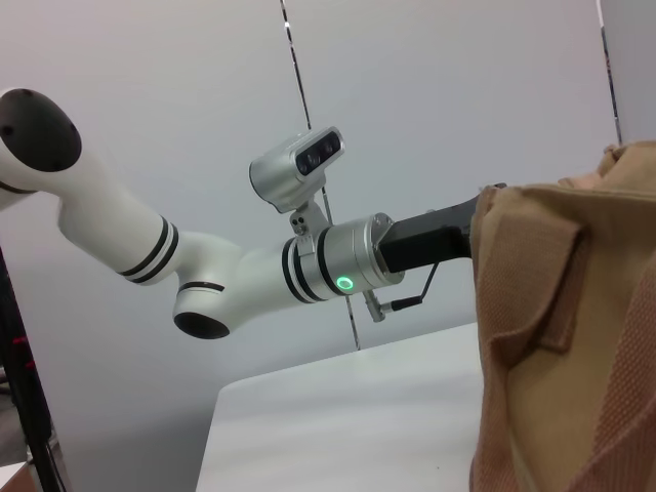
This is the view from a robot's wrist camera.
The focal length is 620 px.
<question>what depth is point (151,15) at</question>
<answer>79.9 cm</answer>
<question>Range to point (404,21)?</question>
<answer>82.4 cm</answer>
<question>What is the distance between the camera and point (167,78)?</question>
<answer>81.1 cm</answer>
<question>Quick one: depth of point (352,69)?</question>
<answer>82.8 cm</answer>
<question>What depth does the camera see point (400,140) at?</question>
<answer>84.5 cm</answer>
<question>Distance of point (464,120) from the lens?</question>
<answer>84.7 cm</answer>
